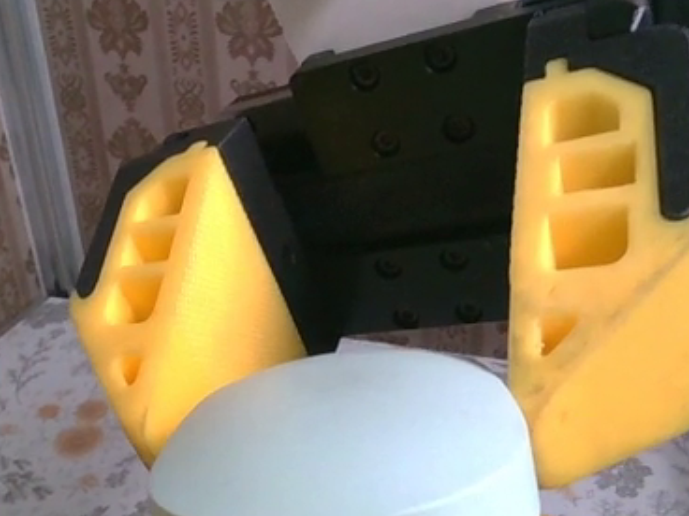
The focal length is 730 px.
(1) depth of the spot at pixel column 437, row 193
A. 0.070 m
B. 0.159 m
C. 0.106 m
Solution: B
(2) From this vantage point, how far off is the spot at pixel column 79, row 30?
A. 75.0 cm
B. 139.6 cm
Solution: A
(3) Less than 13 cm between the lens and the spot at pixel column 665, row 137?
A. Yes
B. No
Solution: A
